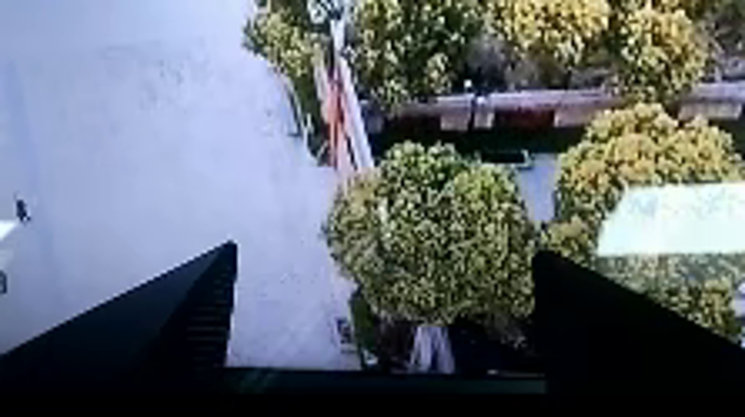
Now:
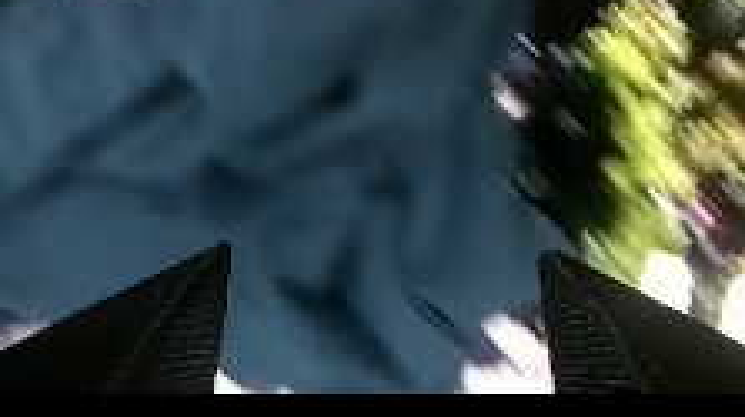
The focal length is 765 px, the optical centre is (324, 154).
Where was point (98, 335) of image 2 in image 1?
on the gripper
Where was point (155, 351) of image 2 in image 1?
on the gripper
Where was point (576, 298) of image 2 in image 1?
on the gripper
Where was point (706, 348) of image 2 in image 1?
on the gripper
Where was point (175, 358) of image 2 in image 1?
on the gripper
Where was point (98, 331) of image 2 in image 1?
on the gripper
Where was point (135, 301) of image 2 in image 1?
on the gripper
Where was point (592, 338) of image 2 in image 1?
on the gripper
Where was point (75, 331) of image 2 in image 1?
on the gripper
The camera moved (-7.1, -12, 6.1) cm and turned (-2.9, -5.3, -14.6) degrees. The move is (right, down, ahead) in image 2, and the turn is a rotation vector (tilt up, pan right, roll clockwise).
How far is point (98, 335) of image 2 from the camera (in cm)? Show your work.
Match in image 1: it moves with the camera, so can't triangulate
Estimated depth ≈ 11.5 cm
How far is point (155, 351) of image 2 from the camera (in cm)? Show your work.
Match in image 1: it moves with the camera, so can't triangulate
Estimated depth ≈ 12.3 cm
